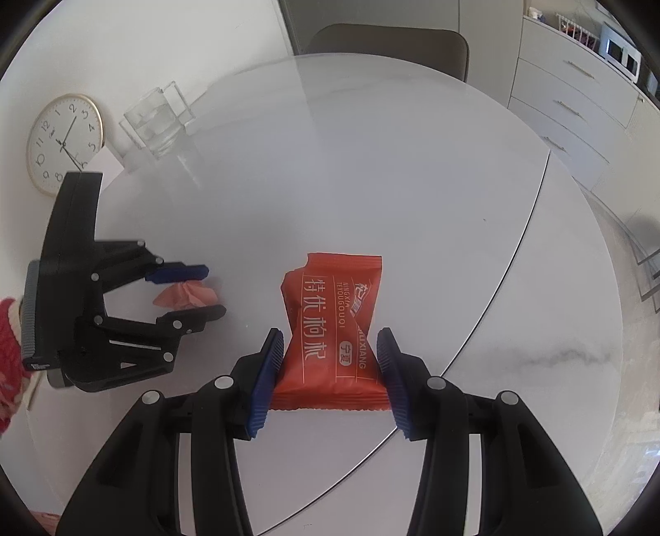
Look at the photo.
As far as I can tell, the spot at <365, 480> is 130 mm from the camera.
Weighing the spot at <270, 286> against the spot at <278, 451> for camera distance, the nearer is the spot at <278, 451>.
The camera's distance to the spot at <423, 193> comes out to 225 mm.
The distance between the lens and the spot at <385, 158> is 254 mm.
The distance between the lens and the spot at <326, 287> is 117 mm.
From the viewpoint of this photo, the spot at <419, 116> is 286 mm away.
